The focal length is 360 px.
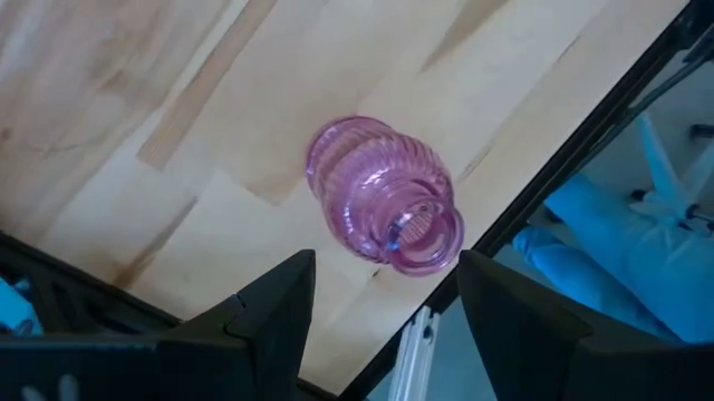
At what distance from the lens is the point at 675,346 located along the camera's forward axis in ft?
0.144

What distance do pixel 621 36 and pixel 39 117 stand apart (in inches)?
14.86

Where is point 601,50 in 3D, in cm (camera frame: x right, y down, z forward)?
(17.3, -10.9, 25.5)

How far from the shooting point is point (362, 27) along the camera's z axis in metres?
0.219

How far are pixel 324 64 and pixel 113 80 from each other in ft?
0.395

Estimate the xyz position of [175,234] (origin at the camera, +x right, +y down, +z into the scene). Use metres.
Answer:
(-0.121, 0.021, 0.237)

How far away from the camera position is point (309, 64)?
0.220 meters

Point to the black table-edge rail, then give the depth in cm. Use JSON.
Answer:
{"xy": [536, 178], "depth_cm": 27.6}

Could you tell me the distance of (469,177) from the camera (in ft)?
0.873

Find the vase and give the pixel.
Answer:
[386,208]

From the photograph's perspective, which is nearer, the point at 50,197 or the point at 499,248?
the point at 50,197

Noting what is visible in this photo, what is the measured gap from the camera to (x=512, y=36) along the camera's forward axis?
239 millimetres

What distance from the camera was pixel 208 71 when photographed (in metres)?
0.210

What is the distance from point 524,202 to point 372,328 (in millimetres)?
158

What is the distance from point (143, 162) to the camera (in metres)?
0.219

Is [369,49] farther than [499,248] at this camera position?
No

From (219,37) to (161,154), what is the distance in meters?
0.078

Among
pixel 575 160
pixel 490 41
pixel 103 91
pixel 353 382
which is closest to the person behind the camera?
pixel 103 91

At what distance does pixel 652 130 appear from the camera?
1427 millimetres
